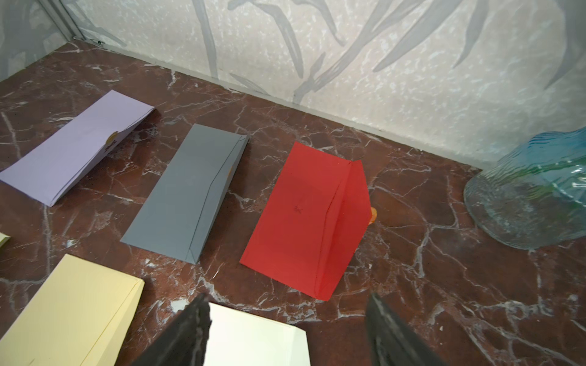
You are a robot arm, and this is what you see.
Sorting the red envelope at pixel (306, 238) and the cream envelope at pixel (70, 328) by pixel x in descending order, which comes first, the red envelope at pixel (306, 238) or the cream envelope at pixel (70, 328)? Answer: the red envelope
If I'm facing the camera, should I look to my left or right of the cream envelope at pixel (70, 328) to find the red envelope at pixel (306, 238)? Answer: left
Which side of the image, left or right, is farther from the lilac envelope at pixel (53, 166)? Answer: right
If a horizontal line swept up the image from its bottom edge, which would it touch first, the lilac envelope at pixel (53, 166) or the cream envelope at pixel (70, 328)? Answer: the cream envelope
